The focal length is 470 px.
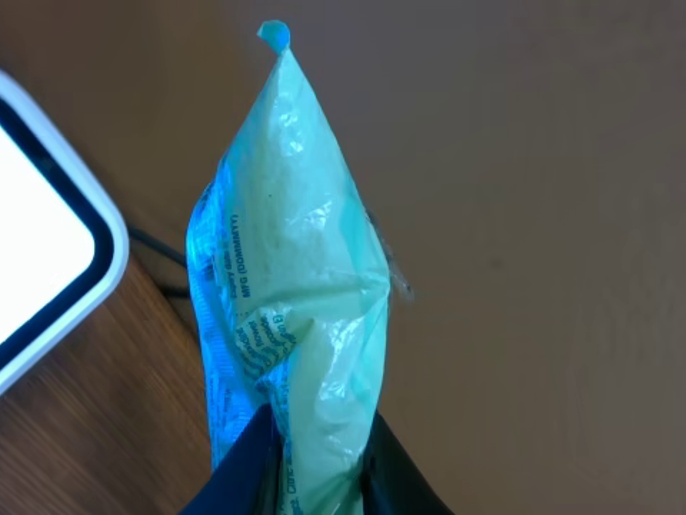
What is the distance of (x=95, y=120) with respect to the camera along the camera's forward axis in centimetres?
22.0

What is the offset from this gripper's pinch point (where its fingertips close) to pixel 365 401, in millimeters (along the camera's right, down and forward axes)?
(9, -11, -17)

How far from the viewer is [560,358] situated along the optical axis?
0.229m

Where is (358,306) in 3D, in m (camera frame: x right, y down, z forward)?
(0.002, 0.008, 0.080)

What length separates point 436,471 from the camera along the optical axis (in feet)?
1.077

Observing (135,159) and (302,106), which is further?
(135,159)

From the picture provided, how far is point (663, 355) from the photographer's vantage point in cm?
21.0

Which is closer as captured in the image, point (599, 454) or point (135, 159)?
point (135, 159)

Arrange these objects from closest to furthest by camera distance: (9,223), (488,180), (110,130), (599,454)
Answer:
(9,223) < (488,180) < (110,130) < (599,454)

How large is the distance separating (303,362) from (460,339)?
0.180m

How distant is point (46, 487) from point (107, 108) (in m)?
0.183

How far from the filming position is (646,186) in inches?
6.58

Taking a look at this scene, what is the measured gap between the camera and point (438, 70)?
0.163 m

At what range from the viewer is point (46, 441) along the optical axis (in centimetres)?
21.6

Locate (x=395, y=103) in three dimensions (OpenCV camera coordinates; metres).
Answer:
(0.019, -0.058, 0.174)

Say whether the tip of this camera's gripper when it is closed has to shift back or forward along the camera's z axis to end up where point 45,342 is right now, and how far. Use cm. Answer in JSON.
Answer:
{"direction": "forward", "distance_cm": 5.1}

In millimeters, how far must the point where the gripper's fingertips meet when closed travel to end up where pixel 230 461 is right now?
30

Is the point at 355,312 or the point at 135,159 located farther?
the point at 135,159

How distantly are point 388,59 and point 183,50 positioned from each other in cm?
8.4

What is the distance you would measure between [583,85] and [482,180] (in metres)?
0.047

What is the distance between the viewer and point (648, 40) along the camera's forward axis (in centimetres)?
14.1

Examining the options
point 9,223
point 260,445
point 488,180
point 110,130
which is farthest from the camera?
point 110,130

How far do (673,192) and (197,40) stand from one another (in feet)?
0.606

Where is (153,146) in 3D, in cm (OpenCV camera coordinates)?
(-9.2, -5.4, 22.0)

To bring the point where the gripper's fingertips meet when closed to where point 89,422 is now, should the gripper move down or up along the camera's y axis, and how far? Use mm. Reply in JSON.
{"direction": "down", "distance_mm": 52}

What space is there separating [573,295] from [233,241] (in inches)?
6.70

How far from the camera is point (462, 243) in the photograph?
0.204 m
